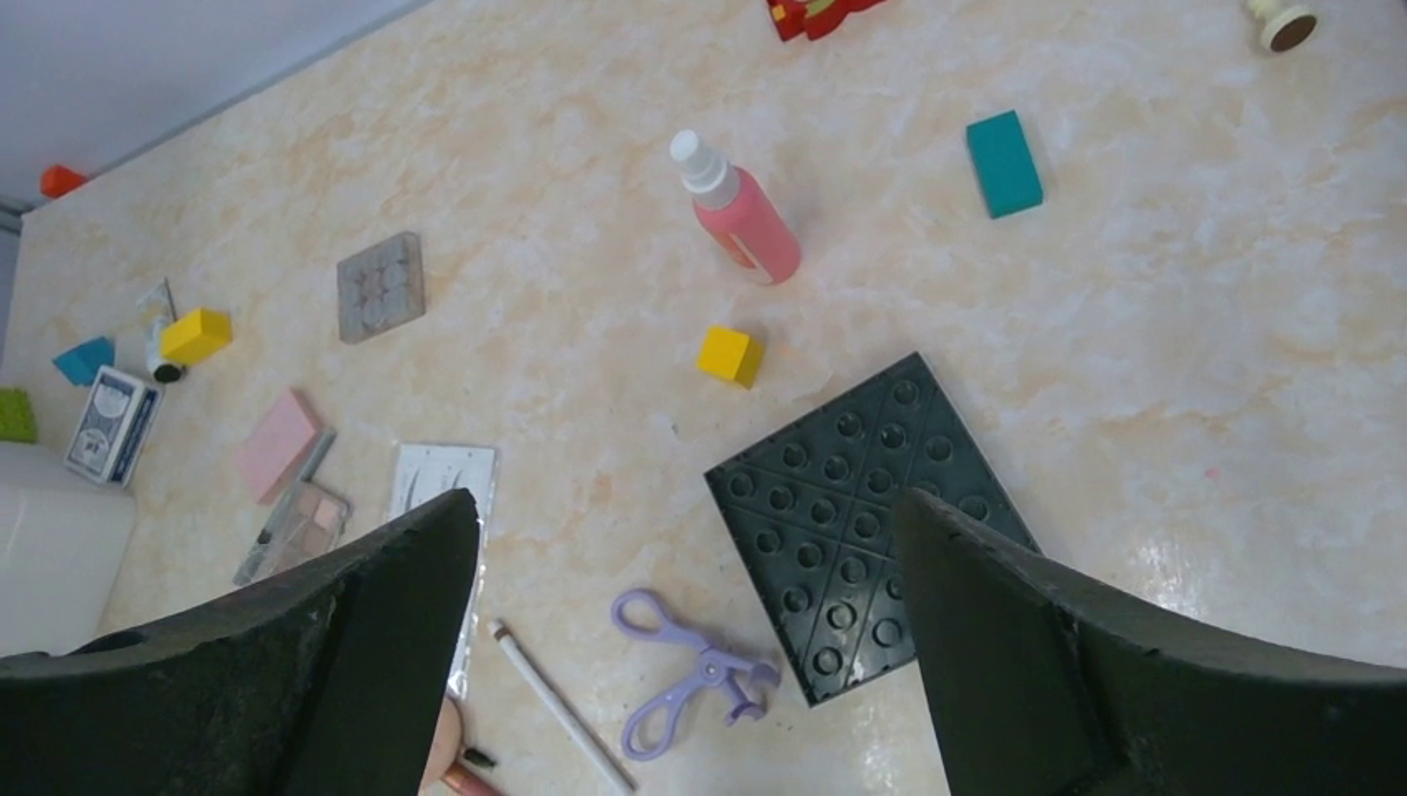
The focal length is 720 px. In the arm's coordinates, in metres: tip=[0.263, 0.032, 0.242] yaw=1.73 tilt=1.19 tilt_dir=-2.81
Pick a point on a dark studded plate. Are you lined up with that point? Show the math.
Dark studded plate: pixel (871, 523)
Spot straight below the gripper: (879, 567)
Gap right in the image ≈ -0.001 m
Gap up in the image ≈ 0.020 m
Image right, in the arm's axes = (cos(yaw), sin(yaw)) = (cos(1.73), sin(1.73)) = (-0.159, 0.987)
Image up, in the arm's axes = (-sin(yaw), cos(yaw)) = (-0.987, -0.159)
Move = gap right × image right + gap up × image up = -0.001 × (-0.159, 0.987) + 0.020 × (-0.987, -0.159) = (-0.020, -0.004) m
Target = tip + move = (0.263, 0.032) + (-0.020, -0.004) = (0.243, 0.028) m
Distance to move = √((-0.020)² + (-0.004)²) = 0.02040 m
Lined up (within 0.02 m)? 0.02040 ≥ 0.02, so no
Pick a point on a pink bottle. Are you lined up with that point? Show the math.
Pink bottle: pixel (745, 218)
Spot straight below the gripper: (879, 567)
Gap right in the image ≈ -0.037 m
Gap up in the image ≈ 0.155 m
Image right, in the arm's axes = (cos(yaw), sin(yaw)) = (cos(1.73), sin(1.73)) = (-0.159, 0.987)
Image up, in the arm's axes = (-sin(yaw), cos(yaw)) = (-0.987, -0.159)
Move = gap right × image right + gap up × image up = -0.037 × (-0.159, 0.987) + 0.155 × (-0.987, -0.159) = (-0.147, -0.061) m
Target = tip + move = (0.263, 0.032) + (-0.147, -0.061) = (0.116, -0.029) m
Distance to move = √((-0.147)² + (-0.061)²) = 0.159 m
Lined up (within 0.02 m)? 0.159 ≥ 0.02, so no
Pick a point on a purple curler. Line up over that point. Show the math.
Purple curler: pixel (710, 672)
Spot straight below the gripper: (879, 567)
Gap right in the image ≈ -0.084 m
Gap up in the image ≈ -0.051 m
Image right, in the arm's axes = (cos(yaw), sin(yaw)) = (cos(1.73), sin(1.73)) = (-0.159, 0.987)
Image up, in the arm's axes = (-sin(yaw), cos(yaw)) = (-0.987, -0.159)
Move = gap right × image right + gap up × image up = -0.084 × (-0.159, 0.987) + (-0.051) × (-0.987, -0.159) = (0.064, -0.075) m
Target = tip + move = (0.263, 0.032) + (0.064, -0.075) = (0.327, -0.043) m
Distance to move = √(0.064² + (-0.075)²) = 0.099 m
Lined up to begin with (within 0.02 m)? 0.099 ≥ 0.02, so no
